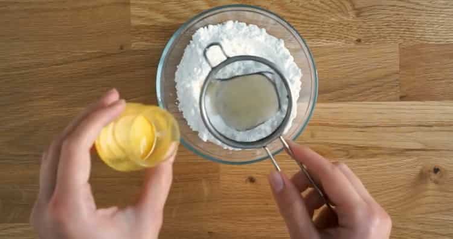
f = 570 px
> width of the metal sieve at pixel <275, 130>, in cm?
For the metal sieve at pixel <275, 130>, the width is 9.7 centimeters.
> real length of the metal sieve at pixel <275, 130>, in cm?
A ruler laid along the metal sieve at pixel <275, 130> would read about 21.8 centimeters.
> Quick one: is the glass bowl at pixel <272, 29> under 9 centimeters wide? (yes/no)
no
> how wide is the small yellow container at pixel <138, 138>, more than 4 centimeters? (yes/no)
yes
